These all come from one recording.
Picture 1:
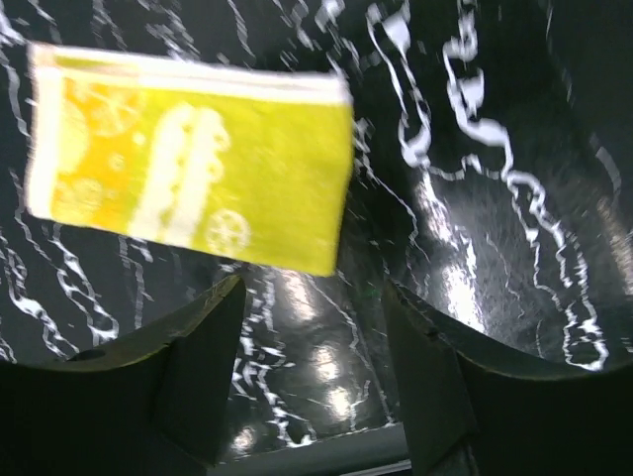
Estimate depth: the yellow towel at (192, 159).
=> 260 millimeters
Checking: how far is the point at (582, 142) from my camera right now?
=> 222 millimeters
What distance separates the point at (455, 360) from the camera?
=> 77 millimeters
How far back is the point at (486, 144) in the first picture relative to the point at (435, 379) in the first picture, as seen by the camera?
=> 145 millimeters
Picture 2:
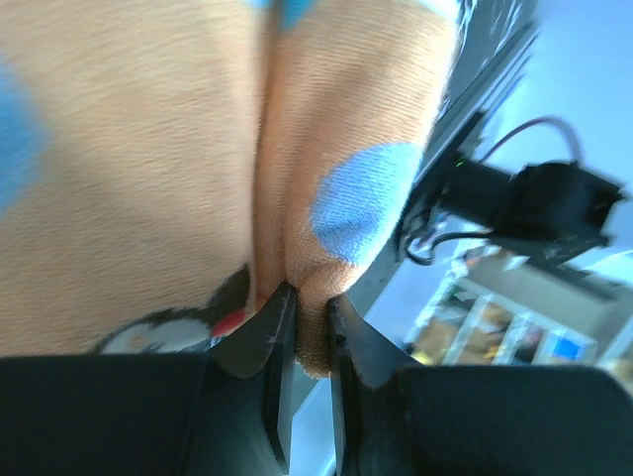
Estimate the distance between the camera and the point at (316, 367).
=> 132 millimeters
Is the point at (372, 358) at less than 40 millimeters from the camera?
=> No
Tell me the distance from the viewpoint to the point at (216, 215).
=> 135 millimeters
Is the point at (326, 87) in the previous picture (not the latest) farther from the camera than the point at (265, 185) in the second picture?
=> Yes
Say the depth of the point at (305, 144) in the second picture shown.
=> 128 millimeters
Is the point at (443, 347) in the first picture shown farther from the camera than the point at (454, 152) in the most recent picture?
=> No
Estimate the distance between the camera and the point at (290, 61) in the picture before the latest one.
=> 251 millimeters
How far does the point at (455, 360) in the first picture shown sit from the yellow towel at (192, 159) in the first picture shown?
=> 229 millimeters
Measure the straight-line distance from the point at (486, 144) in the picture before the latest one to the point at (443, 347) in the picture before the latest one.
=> 185 millimeters
